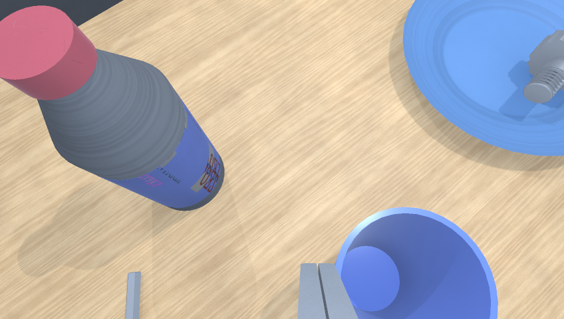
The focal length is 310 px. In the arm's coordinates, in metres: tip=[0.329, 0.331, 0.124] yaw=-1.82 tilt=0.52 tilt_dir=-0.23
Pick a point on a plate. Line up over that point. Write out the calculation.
Plate: pixel (486, 68)
Where the gripper would land: (305, 266)
Gap right in the image ~ 0.166 m
Gap up in the image ~ 0.167 m
Image right, in the arm's axes = (cos(yaw), sin(yaw)) = (cos(-1.82), sin(-1.82)) = (-0.247, -0.969)
Image up, in the arm's axes = (-sin(yaw), cos(yaw)) = (0.969, -0.247)
Move = gap right * image right + gap up * image up = 0.166 * (-0.247, -0.969) + 0.167 * (0.969, -0.247) = (0.121, -0.202) m
New position = tip + move = (0.329, 0.331) + (0.121, -0.202) = (0.450, 0.129) m
Length of the move = sqrt(0.121**2 + (-0.202)**2) = 0.235 m
Lined up before moving (within 0.02 m)? 0.235 >= 0.02, so no
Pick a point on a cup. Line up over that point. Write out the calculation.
Cup: pixel (416, 268)
Where the gripper would land: (305, 266)
Gap right in the image ~ 0.069 m
Gap up in the image ~ -0.001 m
Image right, in the arm's axes = (cos(yaw), sin(yaw)) = (cos(-1.82), sin(-1.82)) = (-0.247, -0.969)
Image up, in the arm's axes = (-sin(yaw), cos(yaw)) = (0.969, -0.247)
Move = gap right * image right + gap up * image up = 0.069 * (-0.247, -0.969) + (-0.001) * (0.969, -0.247) = (-0.018, -0.067) m
New position = tip + move = (0.329, 0.331) + (-0.018, -0.067) = (0.311, 0.264) m
Length of the move = sqrt((-0.018)**2 + (-0.067)**2) = 0.069 m
Lined up before moving (within 0.02 m)? 0.069 >= 0.02, so no
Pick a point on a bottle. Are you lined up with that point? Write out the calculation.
Bottle: pixel (110, 111)
Where the gripper would land: (305, 266)
Gap right in the image ~ -0.082 m
Gap up in the image ~ 0.061 m
Image right, in the arm's axes = (cos(yaw), sin(yaw)) = (cos(-1.82), sin(-1.82)) = (-0.247, -0.969)
Image up, in the arm's axes = (-sin(yaw), cos(yaw)) = (0.969, -0.247)
Move = gap right * image right + gap up * image up = -0.082 * (-0.247, -0.969) + 0.061 * (0.969, -0.247) = (0.079, 0.064) m
New position = tip + move = (0.329, 0.331) + (0.079, 0.064) = (0.408, 0.395) m
Length of the move = sqrt(0.079**2 + 0.064**2) = 0.102 m
Lined up (within 0.02 m)? 0.102 >= 0.02, so no
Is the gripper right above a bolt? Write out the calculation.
Bolt: pixel (550, 72)
Where the gripper would land: (305, 266)
Gap right in the image ~ 0.189 m
Gap up in the image ~ 0.140 m
Image right, in the arm's axes = (cos(yaw), sin(yaw)) = (cos(-1.82), sin(-1.82)) = (-0.247, -0.969)
Image up, in the arm's axes = (-sin(yaw), cos(yaw)) = (0.969, -0.247)
Move = gap right * image right + gap up * image up = 0.189 * (-0.247, -0.969) + 0.140 * (0.969, -0.247) = (0.089, -0.218) m
New position = tip + move = (0.329, 0.331) + (0.089, -0.218) = (0.418, 0.113) m
Length of the move = sqrt(0.089**2 + (-0.218)**2) = 0.235 m
Lined up (within 0.02 m)? 0.235 >= 0.02, so no
